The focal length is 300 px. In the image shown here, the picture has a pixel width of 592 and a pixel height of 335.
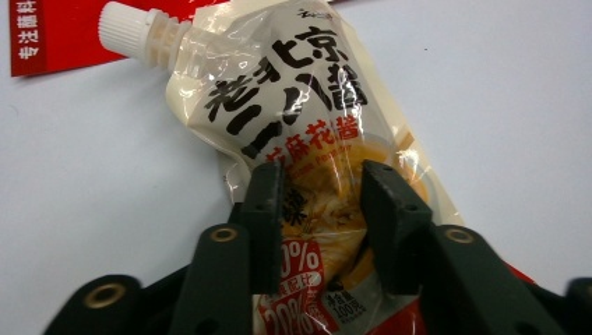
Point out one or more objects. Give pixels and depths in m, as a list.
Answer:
- pouch (293, 105): 0.089 m

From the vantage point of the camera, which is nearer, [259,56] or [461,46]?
[259,56]

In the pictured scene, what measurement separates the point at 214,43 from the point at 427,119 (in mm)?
89

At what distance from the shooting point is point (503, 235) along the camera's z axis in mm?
108

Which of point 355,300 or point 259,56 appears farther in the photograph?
point 259,56

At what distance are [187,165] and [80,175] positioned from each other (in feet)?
0.14

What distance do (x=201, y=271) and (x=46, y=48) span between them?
0.488ft

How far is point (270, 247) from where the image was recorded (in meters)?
0.07

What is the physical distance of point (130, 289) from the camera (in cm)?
5.4

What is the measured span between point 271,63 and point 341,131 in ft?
0.10

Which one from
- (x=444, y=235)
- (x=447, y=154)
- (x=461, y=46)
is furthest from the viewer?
(x=461, y=46)

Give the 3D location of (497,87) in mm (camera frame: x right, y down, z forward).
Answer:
(89, -35, 132)

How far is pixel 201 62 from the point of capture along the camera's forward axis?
0.10 m

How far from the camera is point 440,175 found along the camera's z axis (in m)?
0.12

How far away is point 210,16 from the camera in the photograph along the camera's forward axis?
0.378 feet

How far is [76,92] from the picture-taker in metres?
0.13

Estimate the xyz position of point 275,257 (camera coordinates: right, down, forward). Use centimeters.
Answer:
(-0.5, 2.1, 7.0)

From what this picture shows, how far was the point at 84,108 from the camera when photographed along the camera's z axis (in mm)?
130
